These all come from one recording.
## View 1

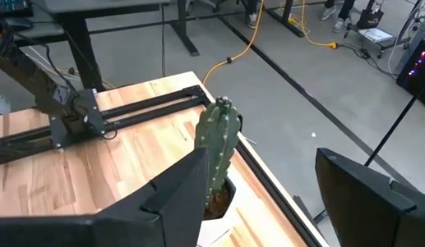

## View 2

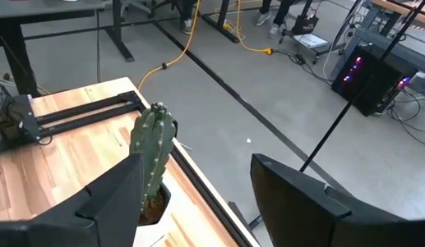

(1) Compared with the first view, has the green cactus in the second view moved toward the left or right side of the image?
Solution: Left
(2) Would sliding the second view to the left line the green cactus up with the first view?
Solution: No
